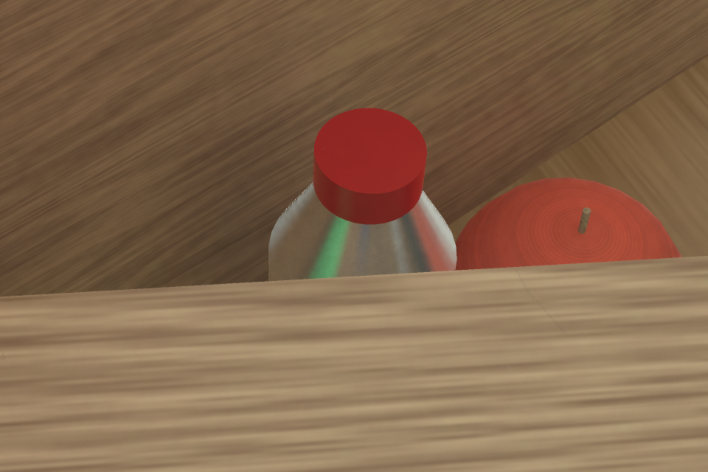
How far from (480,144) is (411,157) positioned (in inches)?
5.99

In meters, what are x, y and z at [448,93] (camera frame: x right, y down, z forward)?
(0.031, -0.048, 0.515)

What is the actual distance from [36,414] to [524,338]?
7.0cm

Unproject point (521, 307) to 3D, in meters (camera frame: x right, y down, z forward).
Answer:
(0.025, 0.010, 0.227)

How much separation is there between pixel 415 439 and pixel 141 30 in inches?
7.98

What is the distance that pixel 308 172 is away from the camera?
19.22 inches

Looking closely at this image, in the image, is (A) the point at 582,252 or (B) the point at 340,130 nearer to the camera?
(B) the point at 340,130

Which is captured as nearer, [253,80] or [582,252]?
[253,80]

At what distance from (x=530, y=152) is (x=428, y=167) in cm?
6.4

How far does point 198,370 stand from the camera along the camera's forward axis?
21.8cm

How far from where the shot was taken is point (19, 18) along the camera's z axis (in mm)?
356

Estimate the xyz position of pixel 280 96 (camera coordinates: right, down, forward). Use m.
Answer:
(-0.021, -0.041, 0.450)

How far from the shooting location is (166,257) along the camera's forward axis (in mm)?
465

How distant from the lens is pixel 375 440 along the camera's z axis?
8.36 inches

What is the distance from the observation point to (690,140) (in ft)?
2.014

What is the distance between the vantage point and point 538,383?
0.219 metres

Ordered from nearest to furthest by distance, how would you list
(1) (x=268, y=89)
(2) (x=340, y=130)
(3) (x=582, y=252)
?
(2) (x=340, y=130)
(1) (x=268, y=89)
(3) (x=582, y=252)

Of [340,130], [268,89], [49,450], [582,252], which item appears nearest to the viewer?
[49,450]

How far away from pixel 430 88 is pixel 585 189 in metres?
0.061

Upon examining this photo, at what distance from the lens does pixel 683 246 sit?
1.906 ft

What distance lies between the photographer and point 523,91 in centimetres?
55.2

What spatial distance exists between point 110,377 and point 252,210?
26.6cm

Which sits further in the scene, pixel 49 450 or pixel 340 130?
pixel 340 130
